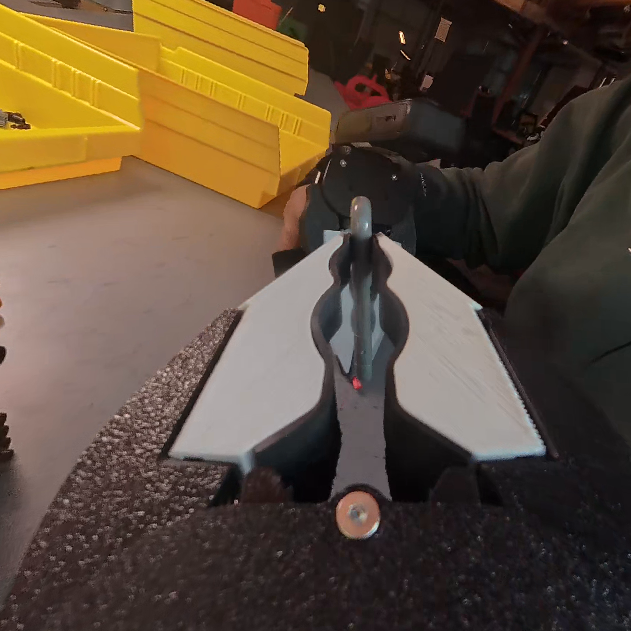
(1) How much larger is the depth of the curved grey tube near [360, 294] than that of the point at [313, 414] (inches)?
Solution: 2.9
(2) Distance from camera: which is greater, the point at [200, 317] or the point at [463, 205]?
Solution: point at [463, 205]
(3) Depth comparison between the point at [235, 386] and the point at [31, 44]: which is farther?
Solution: point at [31, 44]
